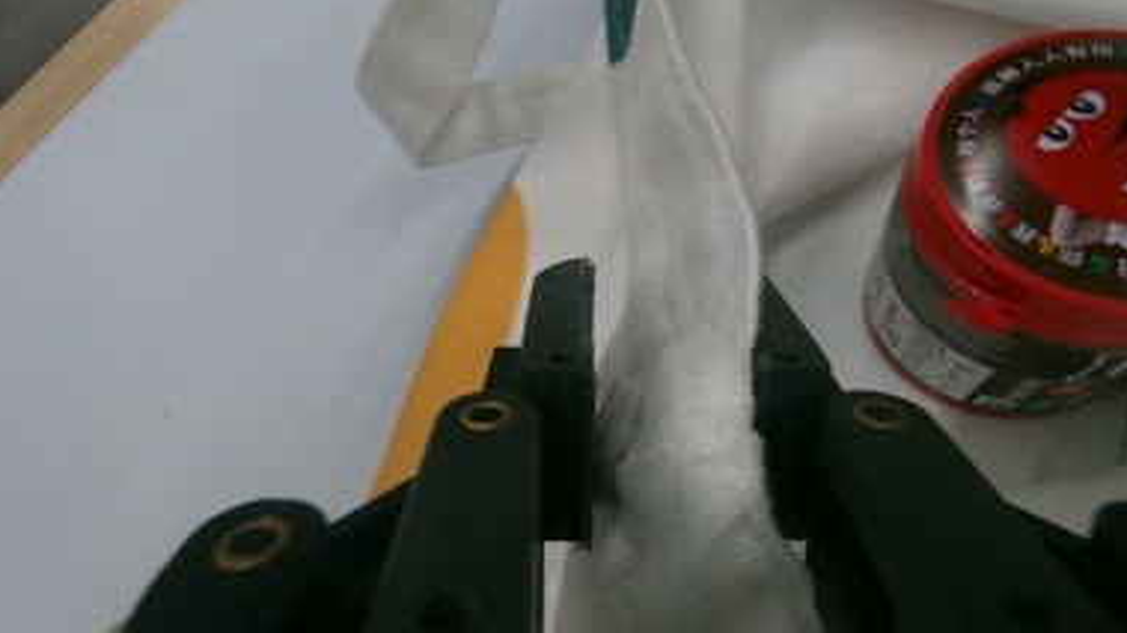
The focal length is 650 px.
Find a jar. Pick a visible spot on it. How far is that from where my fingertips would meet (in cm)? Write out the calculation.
Where the fingertips would meet: pixel (635, 319), depth ≈ 11.4 cm
Jar: pixel (1036, 283), depth ≈ 11.4 cm
Ahead = object depth - fingertip depth = 11.4 - 11.4 = 0.0 cm
Right of the fingertips ≈ 7.2 cm
Down from the fingertips ≈ -0.6 cm
Distance = √(ahead² + right² + down²) = √(0.0² + 7.2² + (-0.6)²) = 7.2 cm
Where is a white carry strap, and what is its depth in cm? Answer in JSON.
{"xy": [450, 117], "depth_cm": 21.2}
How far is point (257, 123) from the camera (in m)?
0.286
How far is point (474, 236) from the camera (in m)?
0.234
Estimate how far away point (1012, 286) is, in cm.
11.7
